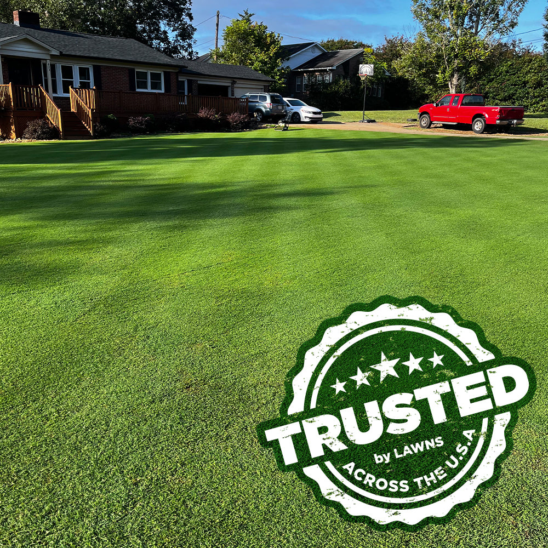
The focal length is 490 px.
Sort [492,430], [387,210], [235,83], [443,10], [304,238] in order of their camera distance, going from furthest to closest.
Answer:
1. [235,83]
2. [443,10]
3. [387,210]
4. [304,238]
5. [492,430]

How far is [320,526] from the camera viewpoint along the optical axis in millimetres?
1941

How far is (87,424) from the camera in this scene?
246 cm

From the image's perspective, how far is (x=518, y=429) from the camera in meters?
2.46

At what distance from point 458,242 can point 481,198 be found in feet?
8.97

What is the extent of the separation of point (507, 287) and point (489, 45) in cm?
2926

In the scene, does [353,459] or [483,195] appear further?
[483,195]

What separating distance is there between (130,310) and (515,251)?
3.83 metres

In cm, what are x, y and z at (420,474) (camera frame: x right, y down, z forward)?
(65, 90, 220)

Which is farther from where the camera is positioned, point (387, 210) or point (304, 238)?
point (387, 210)

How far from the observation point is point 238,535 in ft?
6.23

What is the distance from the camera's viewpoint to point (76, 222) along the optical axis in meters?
5.95

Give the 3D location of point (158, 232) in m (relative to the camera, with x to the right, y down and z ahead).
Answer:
(-1.31, -0.47, 5.58)

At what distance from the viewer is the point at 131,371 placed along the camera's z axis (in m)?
2.90

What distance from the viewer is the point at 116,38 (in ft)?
104

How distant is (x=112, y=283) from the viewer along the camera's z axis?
4.15 metres

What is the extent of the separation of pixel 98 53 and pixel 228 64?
15377 millimetres

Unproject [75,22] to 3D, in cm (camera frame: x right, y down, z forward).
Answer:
(-1535, -1951, 3816)

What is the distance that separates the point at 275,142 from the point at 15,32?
17.9 m

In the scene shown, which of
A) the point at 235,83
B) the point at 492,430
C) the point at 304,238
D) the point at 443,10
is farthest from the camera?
the point at 235,83

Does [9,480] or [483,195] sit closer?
[9,480]

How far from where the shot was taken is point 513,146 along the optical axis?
16.9 m

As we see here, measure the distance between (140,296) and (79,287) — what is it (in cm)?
55
